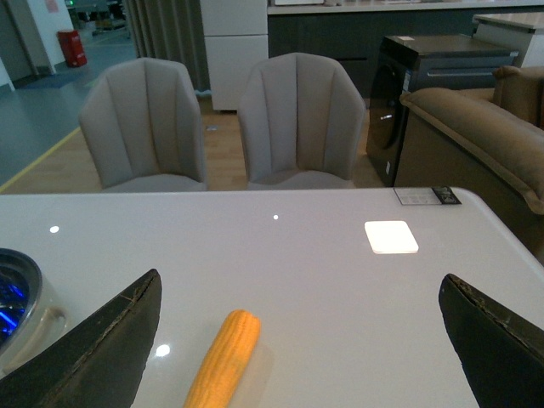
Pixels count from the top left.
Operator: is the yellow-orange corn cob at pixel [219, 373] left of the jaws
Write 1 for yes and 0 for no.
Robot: 1
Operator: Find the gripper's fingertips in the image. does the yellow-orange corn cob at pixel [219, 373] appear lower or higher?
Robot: lower
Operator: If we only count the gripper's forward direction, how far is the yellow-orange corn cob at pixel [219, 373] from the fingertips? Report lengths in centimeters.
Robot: 15.7
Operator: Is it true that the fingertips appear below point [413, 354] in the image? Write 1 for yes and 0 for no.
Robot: 0
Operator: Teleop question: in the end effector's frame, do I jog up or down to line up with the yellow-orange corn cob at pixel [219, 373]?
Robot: down
